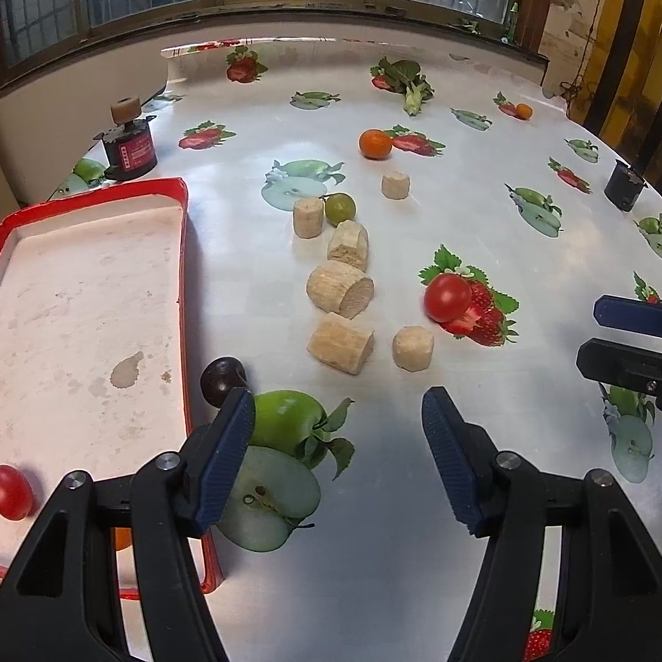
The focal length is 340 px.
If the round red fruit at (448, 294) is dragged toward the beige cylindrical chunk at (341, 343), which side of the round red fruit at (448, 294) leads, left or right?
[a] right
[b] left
[b] left
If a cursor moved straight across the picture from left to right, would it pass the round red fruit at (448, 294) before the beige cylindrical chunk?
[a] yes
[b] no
[b] no
